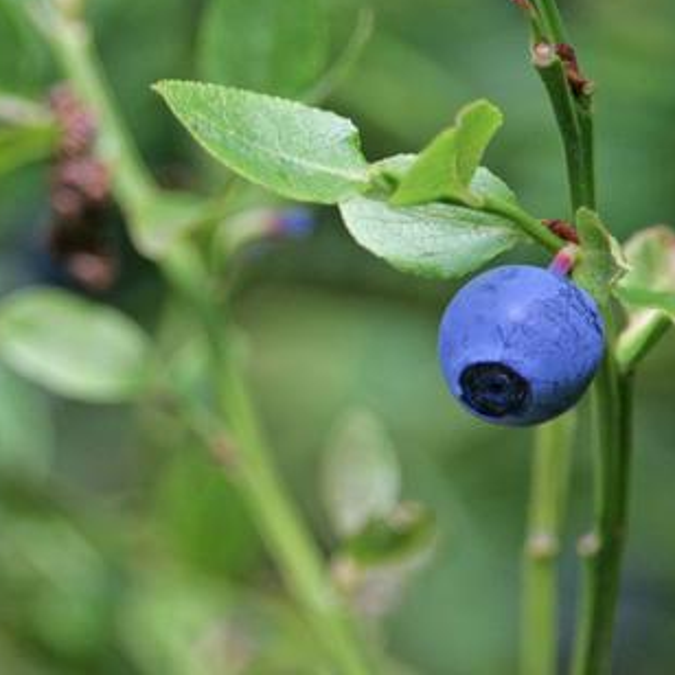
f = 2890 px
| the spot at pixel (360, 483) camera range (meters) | 0.19 |
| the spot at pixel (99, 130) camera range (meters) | 0.18 |
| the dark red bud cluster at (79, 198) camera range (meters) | 0.18 |
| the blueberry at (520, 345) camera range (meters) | 0.13 |
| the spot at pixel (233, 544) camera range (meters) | 0.23 |
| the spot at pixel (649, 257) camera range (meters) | 0.15 |
